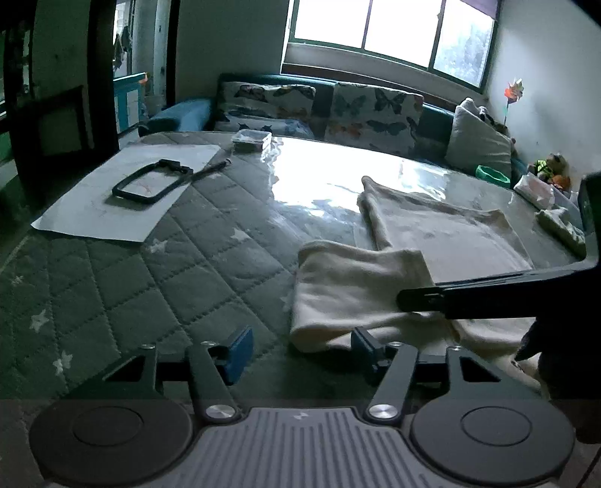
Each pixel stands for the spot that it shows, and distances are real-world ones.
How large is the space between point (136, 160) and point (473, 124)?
2078 millimetres

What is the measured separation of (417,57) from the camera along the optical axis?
77.27 inches

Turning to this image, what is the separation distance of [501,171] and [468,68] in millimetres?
1391

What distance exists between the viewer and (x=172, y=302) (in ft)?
0.675

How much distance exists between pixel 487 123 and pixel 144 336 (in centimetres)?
240.1

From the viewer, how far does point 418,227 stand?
0.344 metres

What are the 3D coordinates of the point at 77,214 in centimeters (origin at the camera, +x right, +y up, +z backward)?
(-29.4, 6.4, -27.0)

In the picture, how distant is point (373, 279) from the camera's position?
22.9 cm

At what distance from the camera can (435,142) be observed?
169.3 centimetres

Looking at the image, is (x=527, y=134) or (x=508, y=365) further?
(x=527, y=134)

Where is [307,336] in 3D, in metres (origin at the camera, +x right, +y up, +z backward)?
(0.003, -0.048, -0.184)

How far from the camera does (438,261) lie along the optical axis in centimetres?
29.5

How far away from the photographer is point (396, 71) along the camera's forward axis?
1968 millimetres

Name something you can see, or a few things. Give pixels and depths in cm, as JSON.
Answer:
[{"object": "dark bar", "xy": [488, 296], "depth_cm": 13.1}, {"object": "blue sofa", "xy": [177, 112], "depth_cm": 114.1}, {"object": "quilted table", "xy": [123, 300], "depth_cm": 19.8}, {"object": "folded sleeve", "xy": [356, 289], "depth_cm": 22.4}, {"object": "grey pillow", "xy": [477, 142], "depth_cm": 157.5}]

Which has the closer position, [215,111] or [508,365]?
[508,365]

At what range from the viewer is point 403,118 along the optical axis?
1.548 m

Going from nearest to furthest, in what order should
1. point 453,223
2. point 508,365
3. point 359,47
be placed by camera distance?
point 508,365, point 453,223, point 359,47

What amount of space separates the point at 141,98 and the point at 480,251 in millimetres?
3660
